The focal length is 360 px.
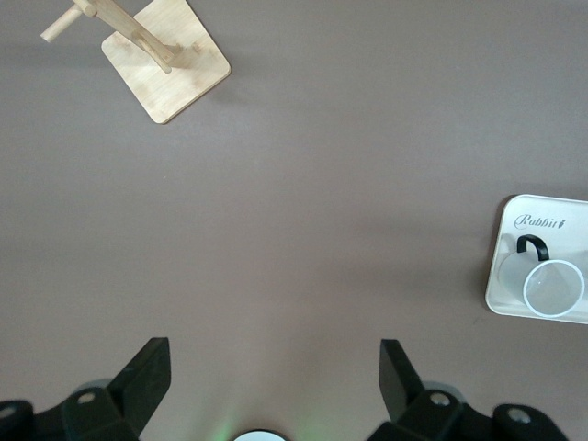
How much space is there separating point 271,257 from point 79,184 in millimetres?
370

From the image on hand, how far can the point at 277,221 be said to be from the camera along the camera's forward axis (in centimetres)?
63.9

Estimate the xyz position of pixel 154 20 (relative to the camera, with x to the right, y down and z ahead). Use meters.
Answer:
(-0.235, -0.337, 0.583)

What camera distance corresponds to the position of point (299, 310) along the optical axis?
2.179ft

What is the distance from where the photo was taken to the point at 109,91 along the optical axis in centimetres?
61.0

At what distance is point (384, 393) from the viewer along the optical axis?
14.3 centimetres

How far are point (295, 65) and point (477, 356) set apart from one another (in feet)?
2.060

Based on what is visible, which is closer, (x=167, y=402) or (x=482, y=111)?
(x=482, y=111)

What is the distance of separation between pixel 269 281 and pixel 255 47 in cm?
40.7

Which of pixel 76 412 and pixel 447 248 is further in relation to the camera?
pixel 447 248

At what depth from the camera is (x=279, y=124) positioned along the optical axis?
613 mm

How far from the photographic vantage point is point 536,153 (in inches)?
24.10

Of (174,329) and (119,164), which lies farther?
(174,329)

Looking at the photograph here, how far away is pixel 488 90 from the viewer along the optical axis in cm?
59.7

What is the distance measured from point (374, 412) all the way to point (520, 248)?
41.2 centimetres

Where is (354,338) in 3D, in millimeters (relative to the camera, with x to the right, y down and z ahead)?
(108, 215, 671)

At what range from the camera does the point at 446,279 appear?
25.59 inches
